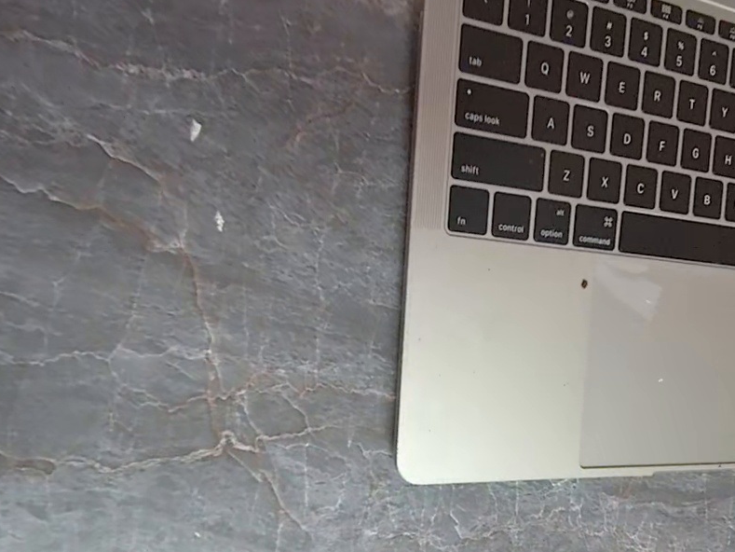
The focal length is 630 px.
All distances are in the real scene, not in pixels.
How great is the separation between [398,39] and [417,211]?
0.061 metres

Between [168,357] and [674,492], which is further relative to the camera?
[674,492]

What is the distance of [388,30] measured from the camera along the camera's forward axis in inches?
9.87

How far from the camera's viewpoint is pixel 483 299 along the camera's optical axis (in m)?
0.251

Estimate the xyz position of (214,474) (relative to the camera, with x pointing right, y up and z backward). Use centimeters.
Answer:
(-5.4, -6.8, -23.1)

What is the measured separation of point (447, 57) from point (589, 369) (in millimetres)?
133

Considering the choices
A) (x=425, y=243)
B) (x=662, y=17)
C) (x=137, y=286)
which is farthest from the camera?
(x=662, y=17)

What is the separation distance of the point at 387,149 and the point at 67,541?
6.79 inches

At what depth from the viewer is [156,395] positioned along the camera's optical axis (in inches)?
8.91

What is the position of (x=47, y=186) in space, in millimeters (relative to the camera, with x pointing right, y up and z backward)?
(-100, 25, -220)

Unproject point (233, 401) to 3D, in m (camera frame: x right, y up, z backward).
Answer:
(-0.047, -0.044, -0.233)

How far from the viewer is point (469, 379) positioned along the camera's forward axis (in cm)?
25.0

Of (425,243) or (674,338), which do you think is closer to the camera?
(425,243)

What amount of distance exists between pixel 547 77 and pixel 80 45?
16.7cm

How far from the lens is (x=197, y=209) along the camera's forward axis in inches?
9.10

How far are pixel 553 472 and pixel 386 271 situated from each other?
0.360ft

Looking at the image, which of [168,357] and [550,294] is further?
[550,294]

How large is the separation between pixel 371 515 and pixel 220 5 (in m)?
0.182

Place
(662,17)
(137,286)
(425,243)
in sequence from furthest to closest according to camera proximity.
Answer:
(662,17) > (425,243) > (137,286)

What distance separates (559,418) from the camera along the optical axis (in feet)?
0.851

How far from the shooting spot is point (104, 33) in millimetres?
225

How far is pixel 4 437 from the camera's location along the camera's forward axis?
0.215m

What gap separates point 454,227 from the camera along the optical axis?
0.249 metres
